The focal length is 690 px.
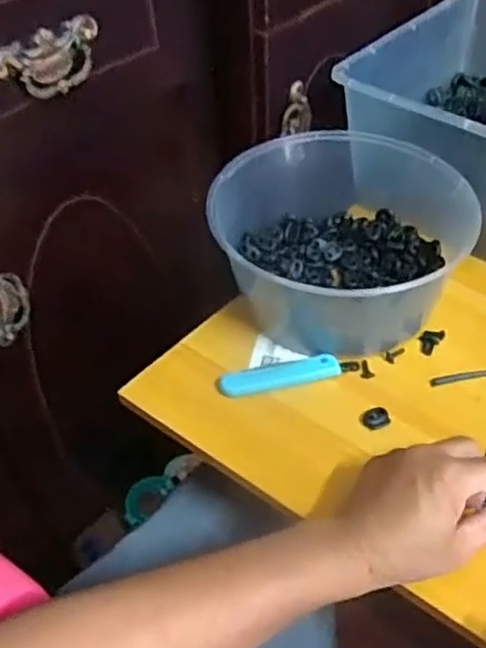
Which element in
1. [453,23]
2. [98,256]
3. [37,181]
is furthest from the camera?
[453,23]

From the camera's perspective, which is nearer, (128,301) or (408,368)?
(408,368)

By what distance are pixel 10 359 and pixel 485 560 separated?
45.7 centimetres

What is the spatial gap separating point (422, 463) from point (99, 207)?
1.323 ft

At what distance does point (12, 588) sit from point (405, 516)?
274mm

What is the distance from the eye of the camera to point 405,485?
42.9 centimetres

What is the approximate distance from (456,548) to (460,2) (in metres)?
0.65

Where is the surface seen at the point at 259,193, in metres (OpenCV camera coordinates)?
(0.016, -0.118, 0.655)

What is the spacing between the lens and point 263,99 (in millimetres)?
718

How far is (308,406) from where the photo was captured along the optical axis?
56.5cm

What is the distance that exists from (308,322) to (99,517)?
1.359ft

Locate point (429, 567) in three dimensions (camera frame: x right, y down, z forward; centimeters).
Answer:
(11.8, 15.5, 41.9)

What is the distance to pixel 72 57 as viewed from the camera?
1.830 ft

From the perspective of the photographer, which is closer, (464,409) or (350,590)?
(350,590)

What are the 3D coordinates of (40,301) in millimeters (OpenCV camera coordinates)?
(-189, -19, 681)

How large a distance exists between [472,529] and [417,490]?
0.05m

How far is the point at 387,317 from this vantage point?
58.9 cm

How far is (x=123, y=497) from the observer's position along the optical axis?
84.7 centimetres

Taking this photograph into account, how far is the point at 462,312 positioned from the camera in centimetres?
62.0

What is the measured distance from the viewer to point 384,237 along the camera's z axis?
2.239ft

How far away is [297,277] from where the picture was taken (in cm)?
66.5

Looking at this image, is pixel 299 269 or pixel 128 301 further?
pixel 128 301

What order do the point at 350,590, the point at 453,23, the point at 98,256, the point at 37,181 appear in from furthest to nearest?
the point at 453,23
the point at 98,256
the point at 37,181
the point at 350,590
